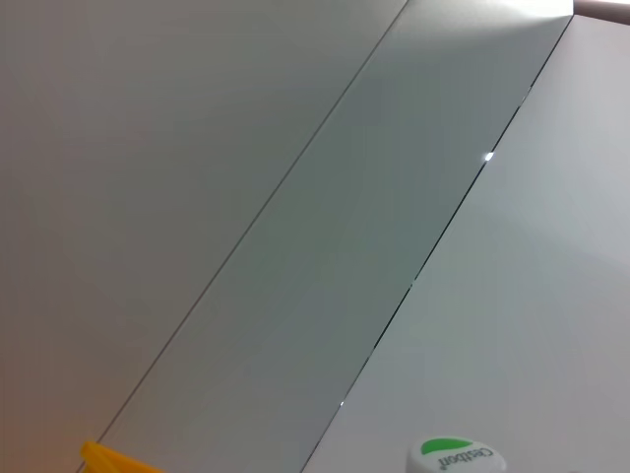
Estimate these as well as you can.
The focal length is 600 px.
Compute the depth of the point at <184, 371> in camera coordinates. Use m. 0.602 m
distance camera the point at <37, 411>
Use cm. 48.1 cm
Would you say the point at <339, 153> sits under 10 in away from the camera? No
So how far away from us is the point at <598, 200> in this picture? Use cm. 92.6 cm
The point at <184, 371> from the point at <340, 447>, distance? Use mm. 376 mm
